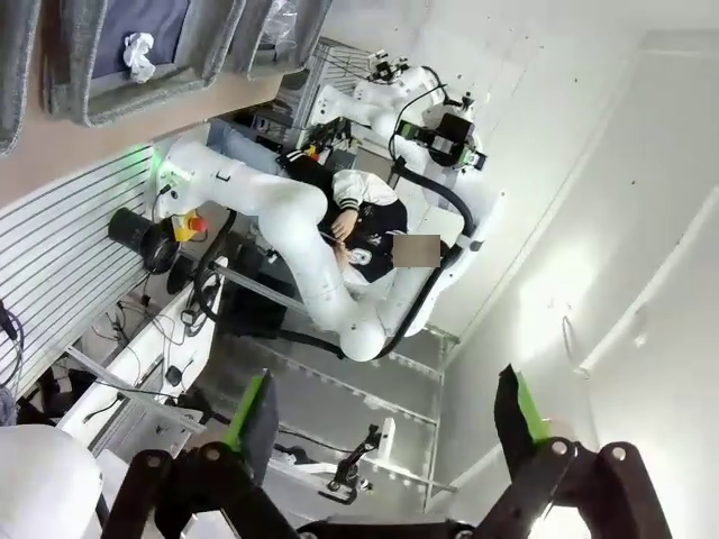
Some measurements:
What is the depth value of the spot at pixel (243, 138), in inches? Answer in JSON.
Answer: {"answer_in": 70.1}
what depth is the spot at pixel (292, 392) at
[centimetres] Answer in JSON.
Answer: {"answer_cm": 349.4}
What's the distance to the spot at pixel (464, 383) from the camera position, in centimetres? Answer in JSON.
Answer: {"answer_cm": 396.9}
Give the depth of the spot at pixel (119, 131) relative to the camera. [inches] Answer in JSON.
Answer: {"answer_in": 19.2}
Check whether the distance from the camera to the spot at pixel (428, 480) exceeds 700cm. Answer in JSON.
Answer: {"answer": false}
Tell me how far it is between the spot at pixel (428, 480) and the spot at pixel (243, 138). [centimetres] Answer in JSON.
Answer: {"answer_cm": 317.8}
